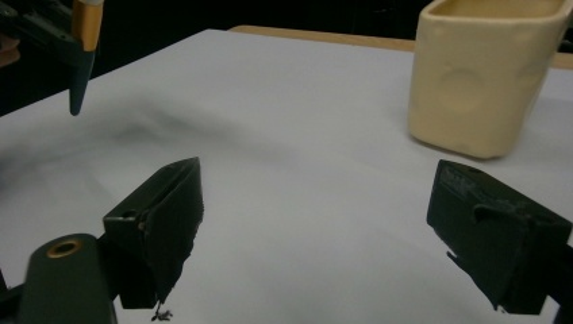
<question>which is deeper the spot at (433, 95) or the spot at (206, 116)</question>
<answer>spot at (206, 116)</answer>
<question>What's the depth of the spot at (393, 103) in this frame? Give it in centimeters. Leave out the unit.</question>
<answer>33.0</answer>
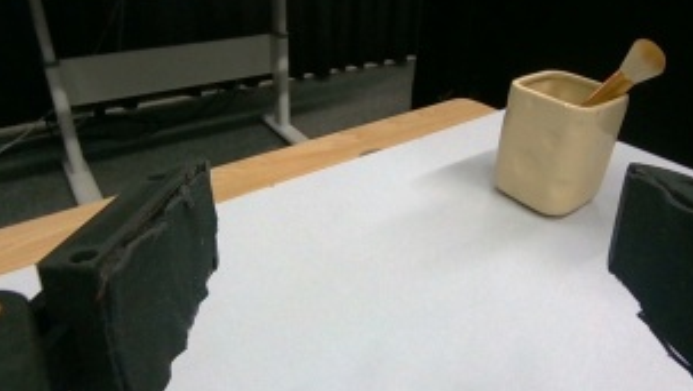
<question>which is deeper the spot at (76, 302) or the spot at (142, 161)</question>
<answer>spot at (142, 161)</answer>
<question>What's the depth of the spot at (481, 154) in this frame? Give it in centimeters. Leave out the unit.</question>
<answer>55.7</answer>
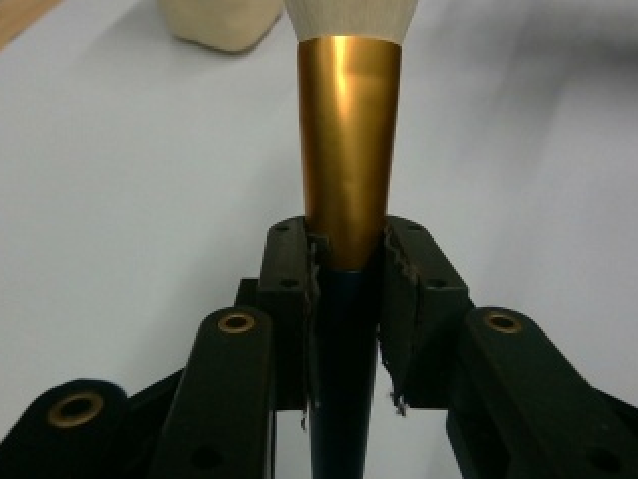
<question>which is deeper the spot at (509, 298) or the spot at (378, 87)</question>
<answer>spot at (509, 298)</answer>
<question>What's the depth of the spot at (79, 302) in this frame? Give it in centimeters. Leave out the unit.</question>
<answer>23.4</answer>
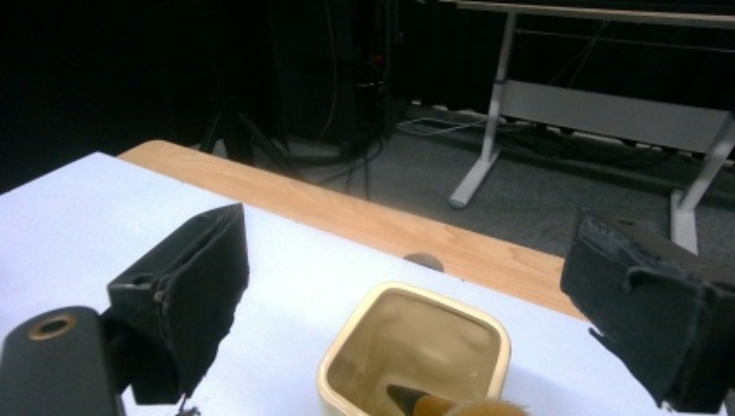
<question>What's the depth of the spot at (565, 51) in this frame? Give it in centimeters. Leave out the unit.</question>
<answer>160.6</answer>
